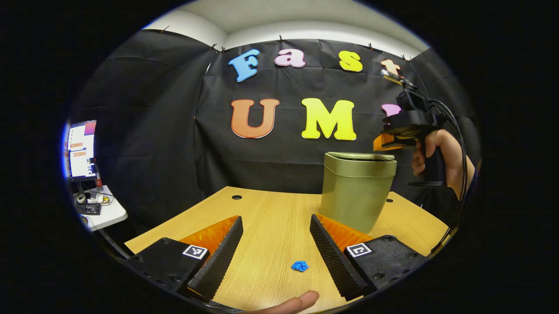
foreground pick, point (332, 77) vs the wooden desk located at (270, 218): wooden desk located at (270, 218)
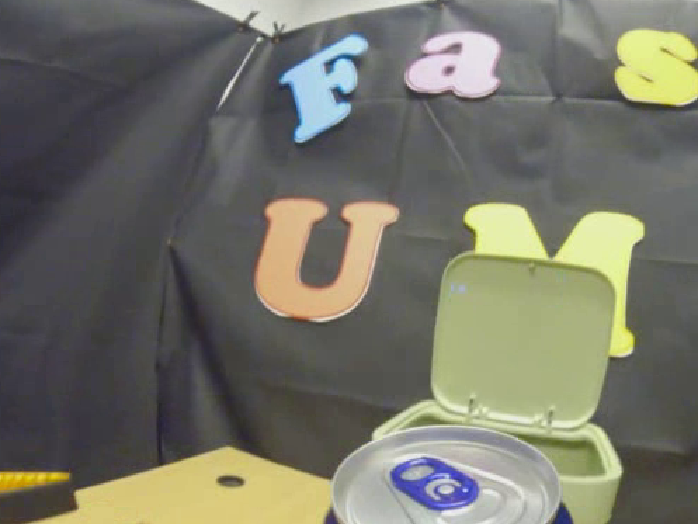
foreground pick, the bin located at (524, 343) vs the wooden table located at (198, 521): bin
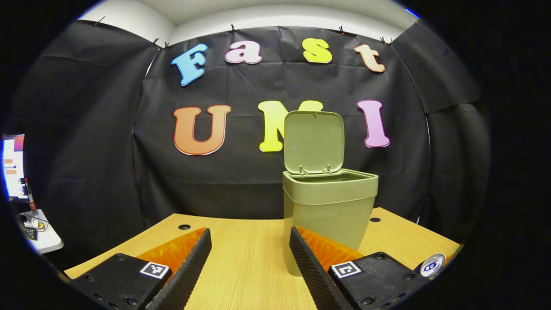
foreground pick, point (135, 176) vs the bin located at (329, 205): bin located at (329, 205)
